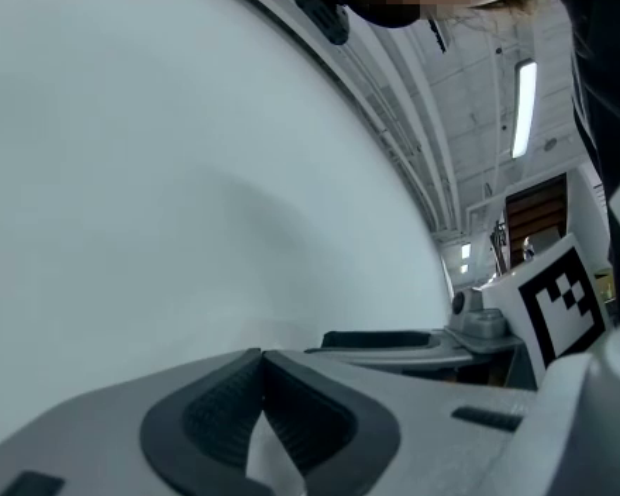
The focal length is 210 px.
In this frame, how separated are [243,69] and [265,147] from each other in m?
0.23

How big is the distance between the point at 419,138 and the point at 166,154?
78.72 inches

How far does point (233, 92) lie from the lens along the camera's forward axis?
0.32m

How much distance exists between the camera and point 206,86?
0.27 metres

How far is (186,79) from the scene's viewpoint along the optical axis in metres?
0.24

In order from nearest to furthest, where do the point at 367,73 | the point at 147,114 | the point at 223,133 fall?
1. the point at 147,114
2. the point at 223,133
3. the point at 367,73

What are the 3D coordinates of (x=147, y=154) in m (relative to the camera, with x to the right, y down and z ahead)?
(-0.163, -0.100, 0.168)

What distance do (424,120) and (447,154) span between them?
46.9 centimetres

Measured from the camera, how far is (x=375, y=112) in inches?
55.67

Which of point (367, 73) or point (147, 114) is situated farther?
point (367, 73)

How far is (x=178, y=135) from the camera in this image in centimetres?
20.6

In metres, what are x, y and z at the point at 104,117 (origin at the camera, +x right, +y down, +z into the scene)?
(-0.198, -0.138, 0.132)

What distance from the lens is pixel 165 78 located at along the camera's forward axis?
207 mm

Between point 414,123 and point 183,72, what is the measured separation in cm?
177.7

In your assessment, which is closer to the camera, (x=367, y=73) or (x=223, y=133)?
(x=223, y=133)

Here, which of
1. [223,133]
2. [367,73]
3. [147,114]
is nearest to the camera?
[147,114]

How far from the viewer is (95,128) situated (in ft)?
0.40

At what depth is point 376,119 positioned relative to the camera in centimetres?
143.2

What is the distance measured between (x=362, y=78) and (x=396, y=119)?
0.46m

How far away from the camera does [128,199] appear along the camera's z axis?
14.4 cm

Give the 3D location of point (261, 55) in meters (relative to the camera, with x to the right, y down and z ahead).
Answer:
(-0.109, -0.550, 0.474)

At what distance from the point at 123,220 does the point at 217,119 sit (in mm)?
219
